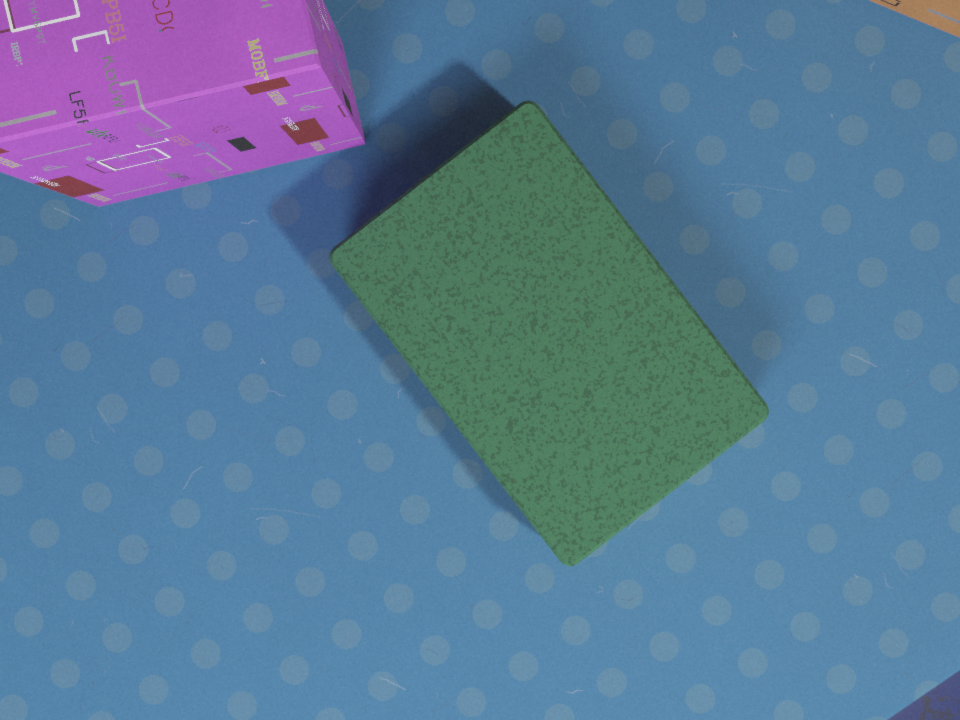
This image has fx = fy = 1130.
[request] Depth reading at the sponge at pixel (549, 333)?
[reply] 296 millimeters
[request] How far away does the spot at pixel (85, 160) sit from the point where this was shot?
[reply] 262 millimeters
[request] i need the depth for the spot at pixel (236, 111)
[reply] 250 millimeters
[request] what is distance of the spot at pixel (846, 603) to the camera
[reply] 322 millimeters
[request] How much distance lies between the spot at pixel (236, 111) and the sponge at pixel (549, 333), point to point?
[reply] 98 millimeters
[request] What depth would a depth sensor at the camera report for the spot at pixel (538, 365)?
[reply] 296 millimeters
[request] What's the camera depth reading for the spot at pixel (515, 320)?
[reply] 296 millimeters
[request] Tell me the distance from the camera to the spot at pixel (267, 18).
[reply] 229 millimeters
